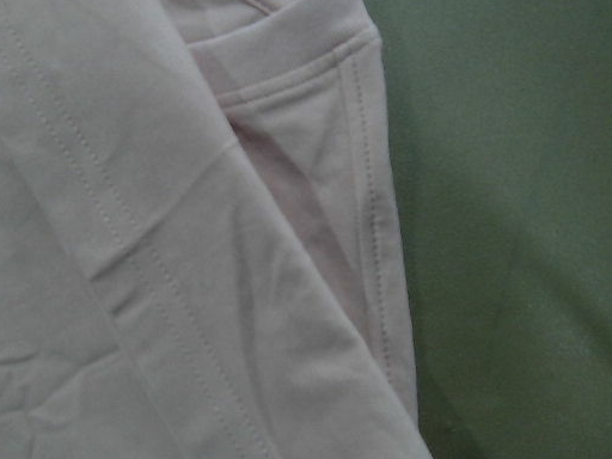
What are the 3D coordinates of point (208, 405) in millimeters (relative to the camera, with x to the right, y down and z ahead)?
(-26, 48, 151)

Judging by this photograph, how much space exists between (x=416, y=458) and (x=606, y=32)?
0.127 metres

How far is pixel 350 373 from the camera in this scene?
150mm

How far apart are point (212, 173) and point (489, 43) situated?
85mm

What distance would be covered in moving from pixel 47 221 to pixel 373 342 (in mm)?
96

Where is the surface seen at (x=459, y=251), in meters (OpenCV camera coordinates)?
(0.042, 0.006, 0.151)

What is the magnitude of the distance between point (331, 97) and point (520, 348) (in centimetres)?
8.5

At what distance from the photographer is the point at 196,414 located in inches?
5.96

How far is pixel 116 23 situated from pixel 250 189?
2.38 inches

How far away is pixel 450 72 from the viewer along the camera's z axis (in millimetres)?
152

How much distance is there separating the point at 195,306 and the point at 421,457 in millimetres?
73

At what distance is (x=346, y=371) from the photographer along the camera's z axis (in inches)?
5.92

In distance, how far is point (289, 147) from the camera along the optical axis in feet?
0.500

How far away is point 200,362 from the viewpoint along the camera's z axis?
0.497 ft

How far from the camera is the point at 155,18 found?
0.153m

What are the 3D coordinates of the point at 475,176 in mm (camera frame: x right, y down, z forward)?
(46, -15, 151)

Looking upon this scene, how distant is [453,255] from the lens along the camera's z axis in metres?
0.151

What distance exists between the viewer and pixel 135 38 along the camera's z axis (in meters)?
0.153
